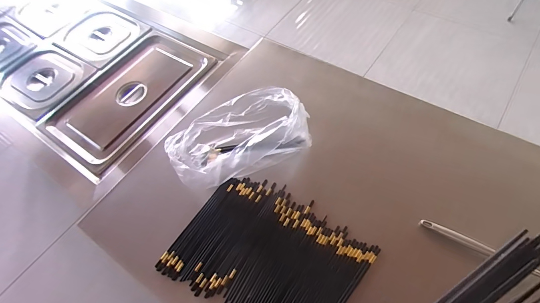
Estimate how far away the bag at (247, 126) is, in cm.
76.9
